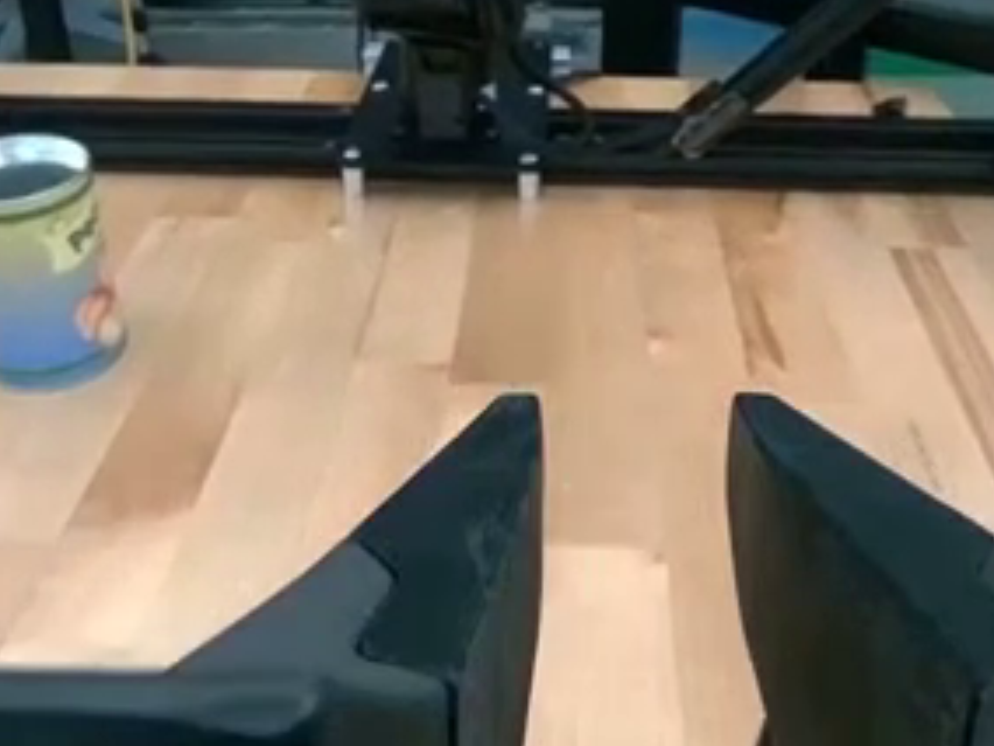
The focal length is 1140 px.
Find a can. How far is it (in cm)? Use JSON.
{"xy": [12, 187], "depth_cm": 49.4}
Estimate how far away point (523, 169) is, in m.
0.691
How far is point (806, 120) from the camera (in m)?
0.755
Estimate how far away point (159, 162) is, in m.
0.717
